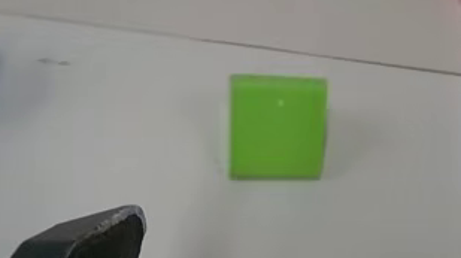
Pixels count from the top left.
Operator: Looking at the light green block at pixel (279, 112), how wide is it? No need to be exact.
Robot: 3cm
